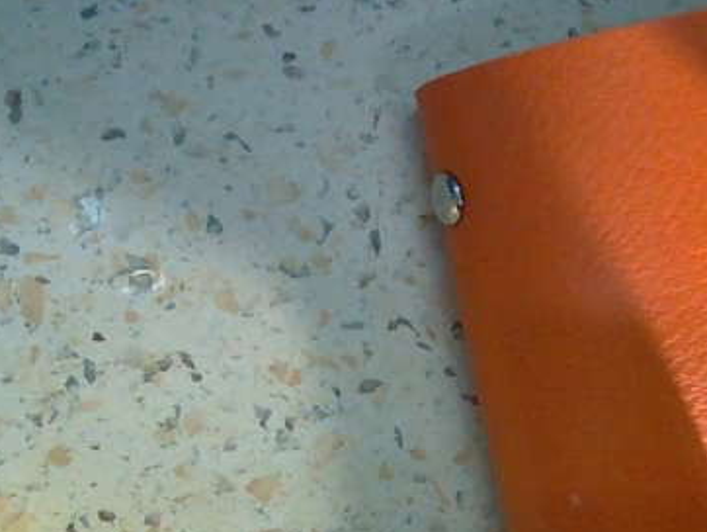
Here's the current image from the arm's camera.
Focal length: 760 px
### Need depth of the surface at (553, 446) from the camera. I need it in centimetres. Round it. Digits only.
9

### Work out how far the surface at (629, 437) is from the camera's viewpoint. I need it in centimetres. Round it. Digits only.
9

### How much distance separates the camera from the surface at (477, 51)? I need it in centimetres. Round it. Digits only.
10

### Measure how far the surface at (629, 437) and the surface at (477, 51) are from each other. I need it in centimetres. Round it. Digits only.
5

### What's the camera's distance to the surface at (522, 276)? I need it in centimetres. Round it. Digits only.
9

